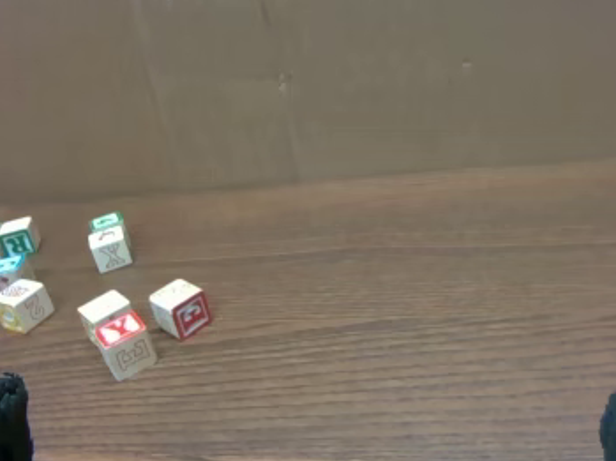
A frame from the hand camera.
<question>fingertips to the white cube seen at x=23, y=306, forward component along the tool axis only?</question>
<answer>30.7 centimeters.</answer>
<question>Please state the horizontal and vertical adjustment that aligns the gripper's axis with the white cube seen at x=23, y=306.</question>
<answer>24.8 centimeters left, 19.5 centimeters down.</answer>
